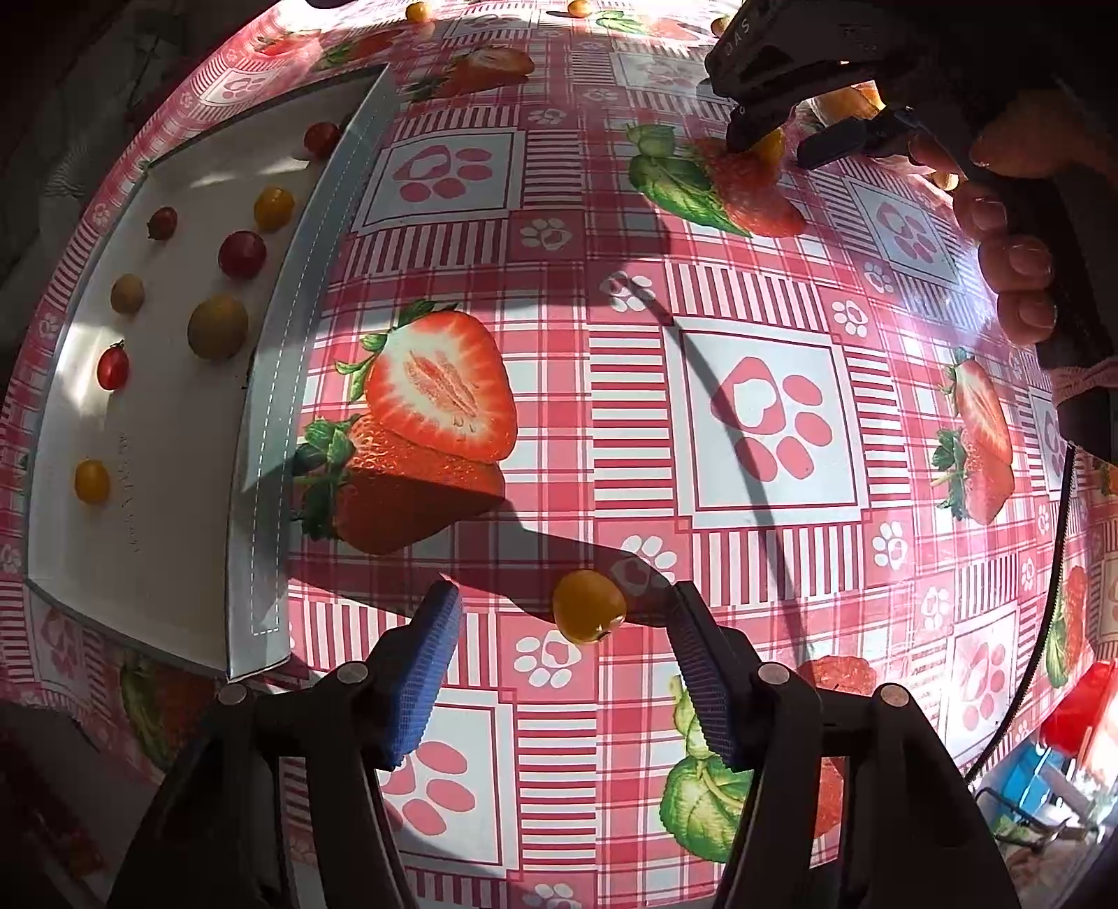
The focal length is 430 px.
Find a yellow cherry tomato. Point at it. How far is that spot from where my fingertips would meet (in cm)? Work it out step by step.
Where the fingertips would meet: pixel (562, 589), depth ≈ 13.1 cm
Yellow cherry tomato: pixel (589, 605), depth ≈ 11.2 cm
Ahead = object depth - fingertip depth = 11.2 - 13.1 = -1.9 cm
Right of the fingertips ≈ 0.7 cm
Down from the fingertips ≈ 0.0 cm
Distance = √(ahead² + right² + down²) = √((-1.9)² + 0.7² + 0.0²) = 2.0 cm
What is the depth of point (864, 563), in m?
0.127
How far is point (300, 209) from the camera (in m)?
0.154
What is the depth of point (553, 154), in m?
0.161
